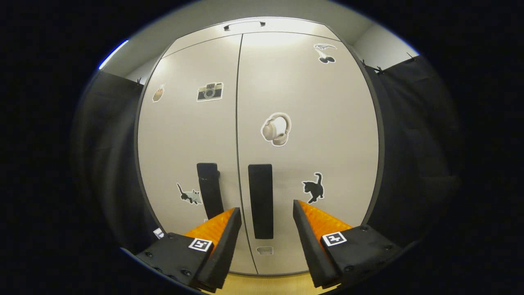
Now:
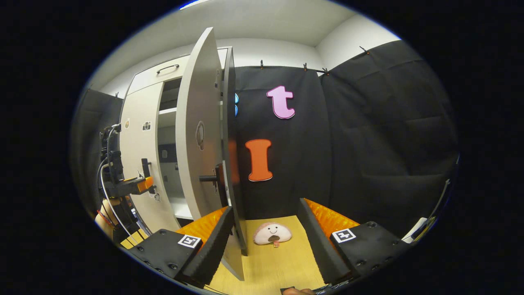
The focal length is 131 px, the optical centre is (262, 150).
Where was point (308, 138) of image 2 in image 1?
hidden
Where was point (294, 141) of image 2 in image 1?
hidden
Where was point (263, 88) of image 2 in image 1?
hidden
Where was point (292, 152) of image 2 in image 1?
hidden
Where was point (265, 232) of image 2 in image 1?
hidden
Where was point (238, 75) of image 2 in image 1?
hidden
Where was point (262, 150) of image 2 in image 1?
hidden
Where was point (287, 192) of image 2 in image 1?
hidden
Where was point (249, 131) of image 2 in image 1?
hidden
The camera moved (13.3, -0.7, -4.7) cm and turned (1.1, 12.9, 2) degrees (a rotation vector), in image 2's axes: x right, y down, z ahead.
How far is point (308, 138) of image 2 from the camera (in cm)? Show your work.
Same point in image 1: hidden, so can't triangulate
Estimated depth ≈ 39.6 cm
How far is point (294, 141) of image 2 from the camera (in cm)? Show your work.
Same point in image 1: hidden, so can't triangulate
Estimated depth ≈ 39.4 cm
